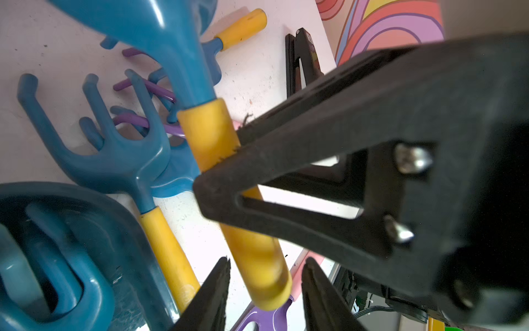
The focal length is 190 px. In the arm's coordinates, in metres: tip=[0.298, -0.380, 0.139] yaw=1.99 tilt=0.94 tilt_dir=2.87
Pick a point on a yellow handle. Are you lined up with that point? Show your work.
Yellow handle: pixel (206, 124)
Where the gripper would land, going straight down: (265, 267)
Gap right in the image ≈ -0.041 m
Gap up in the image ≈ 0.059 m
Image right, in the arm's axes = (cos(yaw), sin(yaw)) = (cos(1.99), sin(1.99)) = (-0.407, 0.913)
Image up, in the arm's axes = (-sin(yaw), cos(yaw)) = (-0.913, -0.407)
Move = gap right × image right + gap up × image up = -0.041 × (-0.407, 0.913) + 0.059 × (-0.913, -0.407) = (-0.037, -0.061) m
New position = tip + move = (0.298, -0.380) + (-0.037, -0.061) = (0.261, -0.441) m
Length of the move = √((-0.037)² + (-0.061)²) = 0.071 m
Lined up (within 0.02 m)? 0.071 ≥ 0.02, so no
